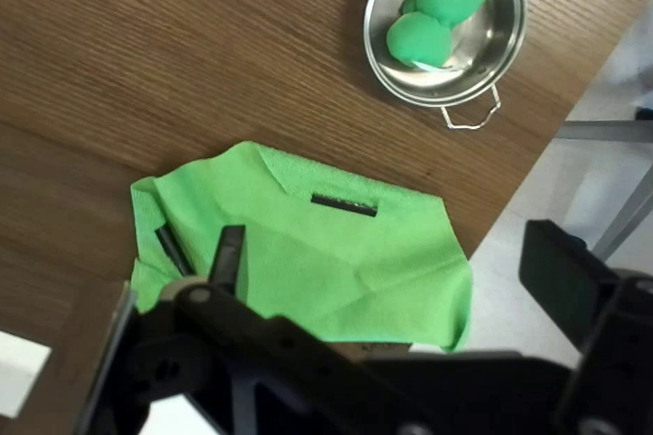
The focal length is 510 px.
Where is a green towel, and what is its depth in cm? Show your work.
Position in the image: (315, 255)
Opposite edges: (134, 217), (471, 270)
Apparent span = √((471 - 134)² + (270 - 217)²) = 341 px
Real span ≈ 26.4 cm
Distance from the camera = focal length × real span / apparent span = 510 × 26.4 / 341 = 39.5 cm
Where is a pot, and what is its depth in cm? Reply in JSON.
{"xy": [484, 46], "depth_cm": 34.9}
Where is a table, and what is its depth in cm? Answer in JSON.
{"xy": [134, 75], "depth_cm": 34.7}
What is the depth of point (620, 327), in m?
0.09
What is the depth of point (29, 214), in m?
0.37
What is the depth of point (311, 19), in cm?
34.2
